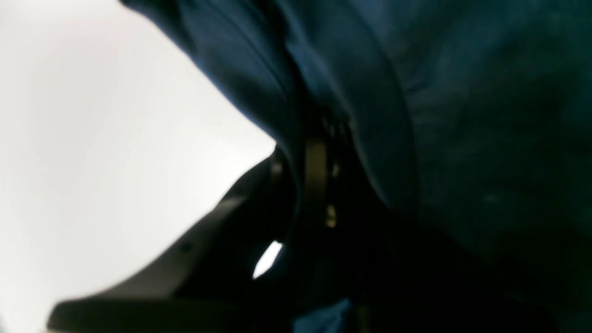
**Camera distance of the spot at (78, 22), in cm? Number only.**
12.3

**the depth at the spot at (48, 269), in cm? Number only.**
16.9

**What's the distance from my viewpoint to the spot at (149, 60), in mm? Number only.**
115

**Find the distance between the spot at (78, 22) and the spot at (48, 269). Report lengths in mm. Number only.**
162

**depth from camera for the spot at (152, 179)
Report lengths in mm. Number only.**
128

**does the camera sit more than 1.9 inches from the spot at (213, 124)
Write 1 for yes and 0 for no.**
1

